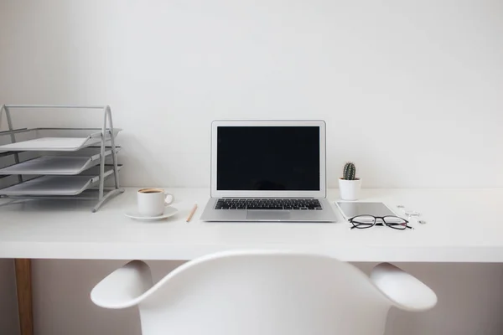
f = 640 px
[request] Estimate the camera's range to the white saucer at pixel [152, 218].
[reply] It's roughly 159.7 centimeters from the lens.
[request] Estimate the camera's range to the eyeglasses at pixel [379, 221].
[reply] It's roughly 159.5 centimeters from the lens.
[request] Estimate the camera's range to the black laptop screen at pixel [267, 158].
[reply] It's roughly 177.1 centimeters from the lens.
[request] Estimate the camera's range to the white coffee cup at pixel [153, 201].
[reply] It's roughly 161.0 centimeters from the lens.
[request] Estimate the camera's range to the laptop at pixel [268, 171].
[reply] It's roughly 177.4 centimeters from the lens.
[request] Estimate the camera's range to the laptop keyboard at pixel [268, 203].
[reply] It's roughly 173.5 centimeters from the lens.
